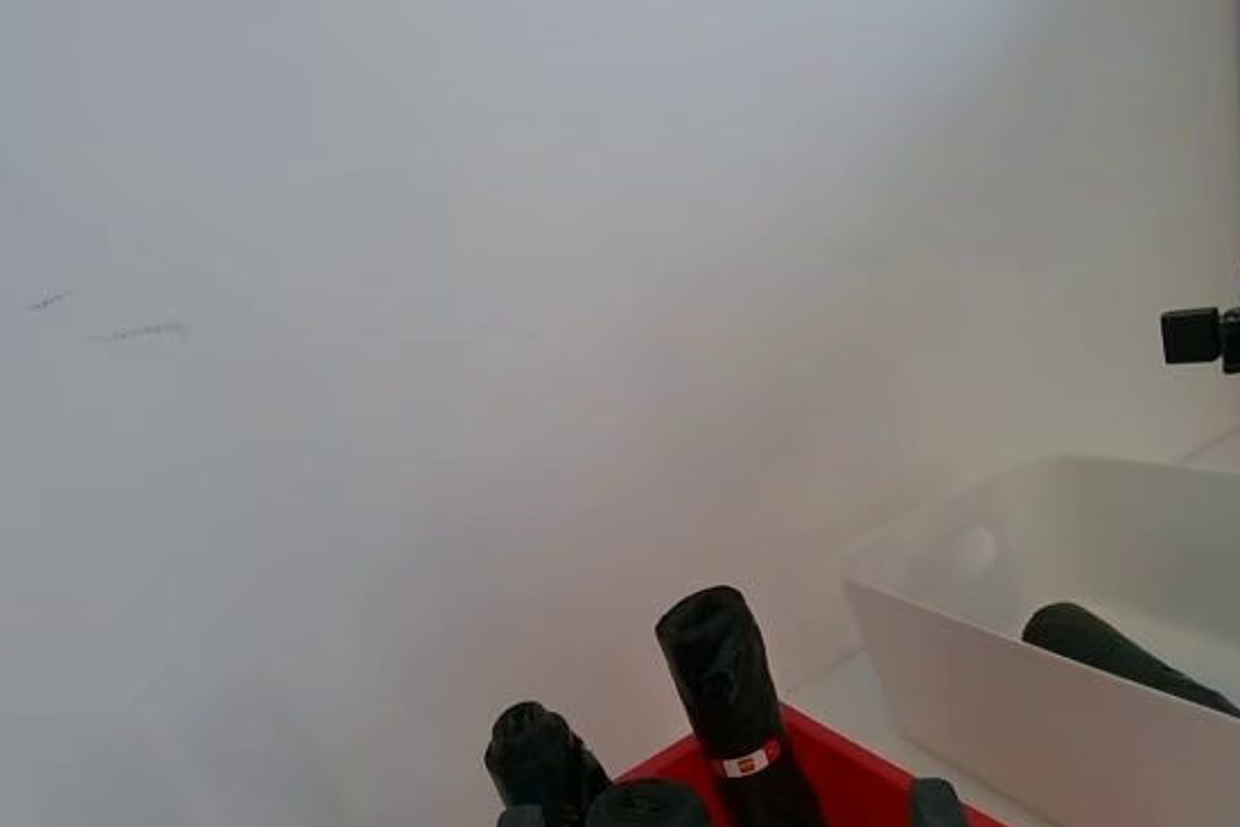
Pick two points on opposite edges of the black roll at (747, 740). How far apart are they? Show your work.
Actual size ≈ 3.7 cm
Opposite edges: (707, 756), (783, 727)
Apparent size = √((783 - 707)² + (756 - 727)²) = 81 px
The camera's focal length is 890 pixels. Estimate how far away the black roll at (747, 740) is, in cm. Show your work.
Depth = focal length · actual size / apparent size = 890 · 3.7 / 81 = 40.7 cm
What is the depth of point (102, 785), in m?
0.42
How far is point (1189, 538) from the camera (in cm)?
51.3
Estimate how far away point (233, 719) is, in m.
0.44
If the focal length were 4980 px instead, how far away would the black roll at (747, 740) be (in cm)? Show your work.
Depth = focal length · actual size / apparent size = 4980 · 3.7 / 81 = 227.5 cm
